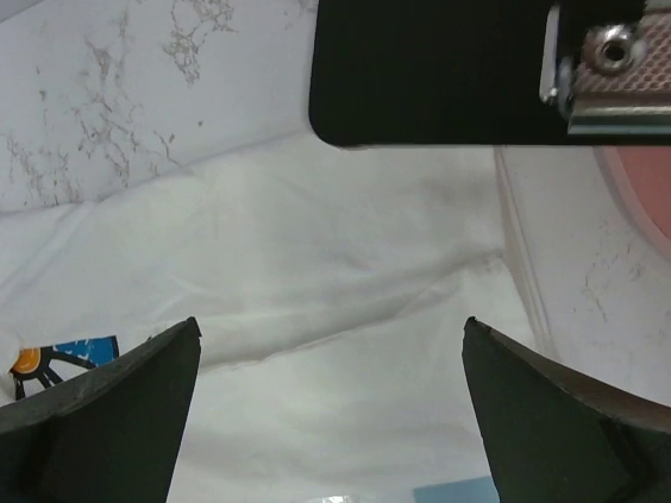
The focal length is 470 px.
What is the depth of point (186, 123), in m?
0.365
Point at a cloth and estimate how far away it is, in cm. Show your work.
Pixel: (307, 252)
Endpoints: (215, 160), (279, 497)
Size in the image = sqrt((279 - 215)**2 + (497 - 160)**2) = 343 px
Physical size ~ 24.4 cm
Distance from the camera = focal length * physical size / size in the image = 470 * 24.4 / 343 = 33.4 cm
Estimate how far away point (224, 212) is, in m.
0.342
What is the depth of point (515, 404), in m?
0.107
